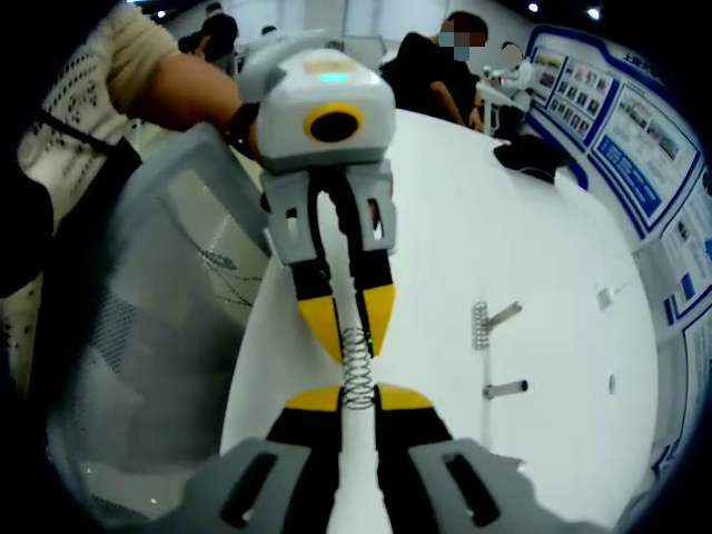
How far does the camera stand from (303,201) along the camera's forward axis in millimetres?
131

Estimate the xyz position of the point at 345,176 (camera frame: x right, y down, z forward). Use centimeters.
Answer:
(-0.9, -6.2, 13.7)

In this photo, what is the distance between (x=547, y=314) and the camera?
0.823 ft

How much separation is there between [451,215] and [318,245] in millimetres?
248

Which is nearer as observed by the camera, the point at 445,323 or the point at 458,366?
the point at 458,366

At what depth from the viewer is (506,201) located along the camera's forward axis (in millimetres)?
362

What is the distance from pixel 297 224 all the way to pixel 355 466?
0.200 m

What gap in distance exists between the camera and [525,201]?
379 millimetres

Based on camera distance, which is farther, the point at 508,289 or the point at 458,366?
the point at 508,289

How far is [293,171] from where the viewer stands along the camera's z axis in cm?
12.9

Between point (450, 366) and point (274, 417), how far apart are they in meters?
0.173

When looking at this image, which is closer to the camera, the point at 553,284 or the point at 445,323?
the point at 445,323

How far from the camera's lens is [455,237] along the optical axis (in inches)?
11.59

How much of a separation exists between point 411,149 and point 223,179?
351 millimetres

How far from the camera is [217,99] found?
0.147 meters

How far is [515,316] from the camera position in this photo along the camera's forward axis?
0.801 feet

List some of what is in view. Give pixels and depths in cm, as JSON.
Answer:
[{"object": "spring", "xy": [354, 363], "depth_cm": 13.3}]

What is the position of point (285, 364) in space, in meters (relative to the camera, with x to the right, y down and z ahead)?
(-0.068, 0.081, 0.195)
